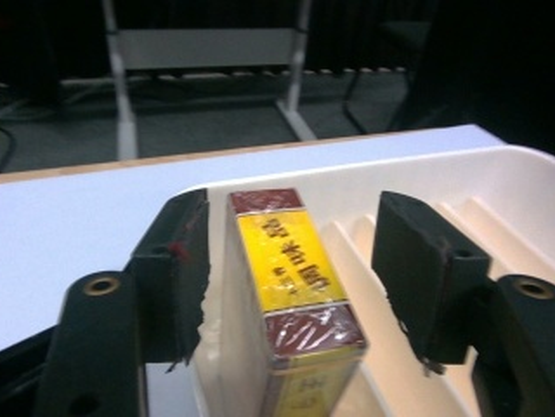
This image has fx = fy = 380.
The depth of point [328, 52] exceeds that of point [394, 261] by 2.075 meters.
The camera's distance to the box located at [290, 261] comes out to 0.102 meters.
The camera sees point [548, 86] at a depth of 1.058 meters.
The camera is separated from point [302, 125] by 1.719 meters.
